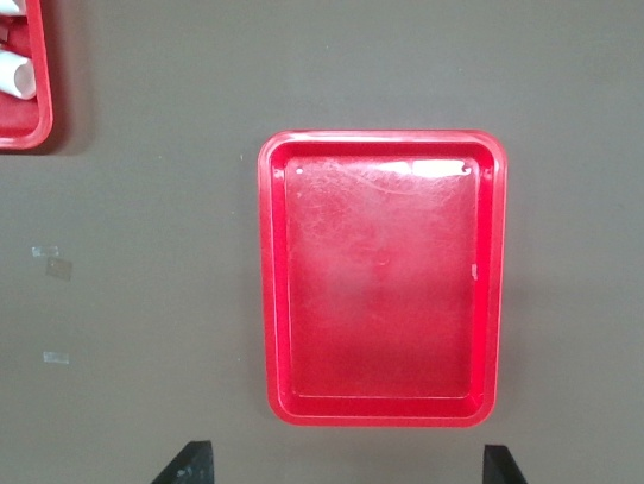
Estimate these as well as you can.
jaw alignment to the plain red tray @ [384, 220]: 1.6 cm right / 9.3 cm up
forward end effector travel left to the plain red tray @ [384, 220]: 37.7 cm
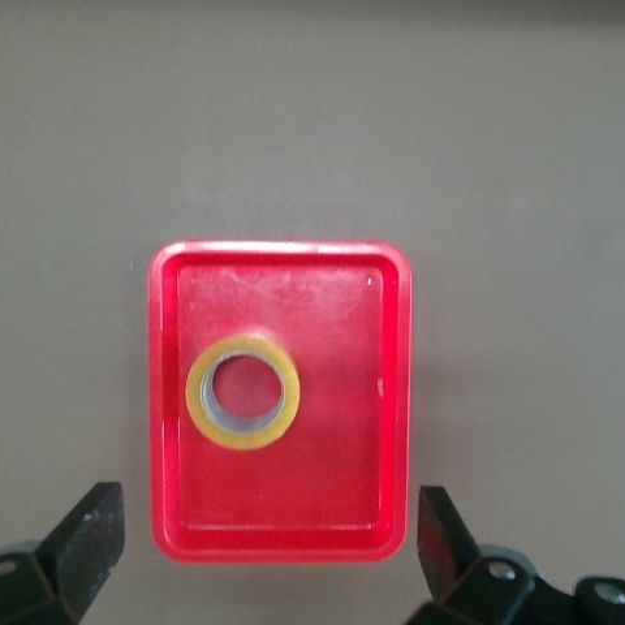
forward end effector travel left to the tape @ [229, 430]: 32.6 cm
